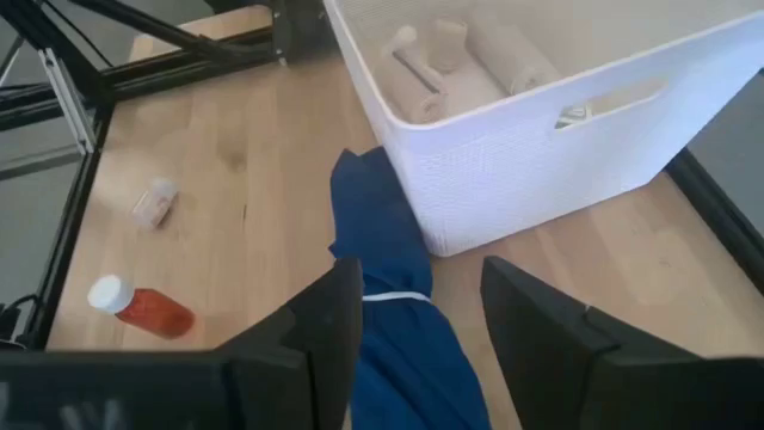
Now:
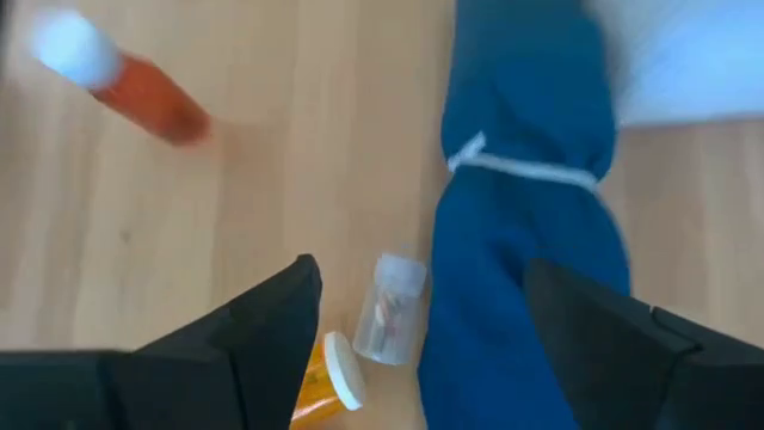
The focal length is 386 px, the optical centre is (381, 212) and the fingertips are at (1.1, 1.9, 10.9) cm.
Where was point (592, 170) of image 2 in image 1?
[417, 289]
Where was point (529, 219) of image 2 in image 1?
[381, 327]
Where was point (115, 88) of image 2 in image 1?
[131, 310]
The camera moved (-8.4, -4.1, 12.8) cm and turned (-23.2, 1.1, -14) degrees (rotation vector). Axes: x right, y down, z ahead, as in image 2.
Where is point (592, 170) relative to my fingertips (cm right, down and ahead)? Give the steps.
Match in image 1: (417, 289)
Lens distortion: small
With the camera's turn undone = (417, 289) rotated by (23.2, -1.1, 14) degrees = (409, 138)
Disparity in x = 409 − 592 = -183 px
Pixels from centre = 409 − 381 = 28 px
Depth = (focal length × move right − pixels from centre × move ahead) ÷ disparity = (386 × (-8.4) − 28 × 12.8) ÷ (-183) = (-3242.4 − 358.4) ÷ (-183) = -3600.8 ÷ (-183) = 19.7 cm
Right of the camera = (x − centre x) × depth ÷ focal length = (592 − 381) × 19.7 ÷ 386 = 10.8 cm
Down from the camera = (y − centre y) × depth ÷ focal length = (170 − 212) × 19.7 ÷ 386 = -2.1 cm
Offset = (right, down, depth) − fingertips = (10.8, -2.1, 19.7) − (1.1, 1.9, 10.9) = (9.7, -4.0, 8.8) cm
Between the fingers? no
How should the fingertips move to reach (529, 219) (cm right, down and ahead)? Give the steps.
Match in image 1: (381, 327)
Lens distortion: small
With the camera's turn undone = (381, 327) rotated by (23.2, -1.1, 14) degrees = (366, 165)
Disparity in x = 366 − 529 = -163 px
Pixels from centre = 366 − 381 = -15 px
Depth = (focal length × move right − pixels from centre × move ahead) ÷ disparity = (386 × (-8.4) − (-15) × 12.8) ÷ (-163) = (-3242.4 − (-192)) ÷ (-163) = -3050.4 ÷ (-163) = 18.7 cm
Right of the camera = (x − centre x) × depth ÷ focal length = (529 − 381) × 18.7 ÷ 386 = 7.2 cm
Down from the camera = (y − centre y) × depth ÷ focal length = (219 − 212) × 18.7 ÷ 386 = 0.3 cm
Offset = (right, down, depth) − fingertips = (7.2, 0.3, 18.7) − (1.1, 1.9, 10.9) = (6.1, -1.6, 7.8) cm
Between the fingers? no
